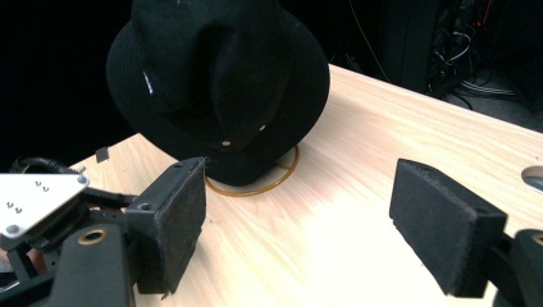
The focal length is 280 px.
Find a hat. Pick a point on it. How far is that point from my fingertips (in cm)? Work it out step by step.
Where the fingertips would meet: pixel (293, 169), depth ~ 11.2 cm
Hat: pixel (218, 70), depth ~ 23.7 cm
Forward = object depth - fingertip depth = 23.7 - 11.2 = 12.5 cm
Right of the fingertips ~ -5.4 cm
Down from the fingertips ~ -7.7 cm
Distance = sqrt(forward**2 + right**2 + down**2) = sqrt(12.5**2 + (-5.4)**2 + (-7.7)**2) = 15.6 cm
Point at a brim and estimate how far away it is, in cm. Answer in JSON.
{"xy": [235, 169], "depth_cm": 36.0}
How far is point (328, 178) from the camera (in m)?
0.379
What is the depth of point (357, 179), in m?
0.366
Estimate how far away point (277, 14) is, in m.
0.241
